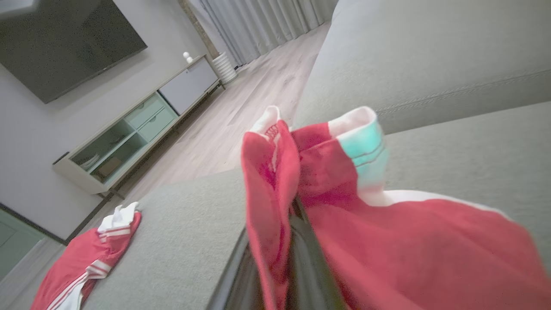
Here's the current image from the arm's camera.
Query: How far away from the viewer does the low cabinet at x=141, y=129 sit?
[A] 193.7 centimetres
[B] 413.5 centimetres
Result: [A]
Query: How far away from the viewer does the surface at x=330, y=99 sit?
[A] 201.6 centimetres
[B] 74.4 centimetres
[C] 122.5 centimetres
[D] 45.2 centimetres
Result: [D]
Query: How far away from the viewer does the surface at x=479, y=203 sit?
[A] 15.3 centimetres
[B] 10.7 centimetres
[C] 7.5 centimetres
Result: [A]
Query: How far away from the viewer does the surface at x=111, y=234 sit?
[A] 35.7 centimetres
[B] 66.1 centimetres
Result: [A]
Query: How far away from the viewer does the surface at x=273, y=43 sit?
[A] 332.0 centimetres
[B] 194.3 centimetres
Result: [A]
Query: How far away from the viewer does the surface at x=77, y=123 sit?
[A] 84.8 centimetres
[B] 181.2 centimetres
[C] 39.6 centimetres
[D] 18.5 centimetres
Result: [B]
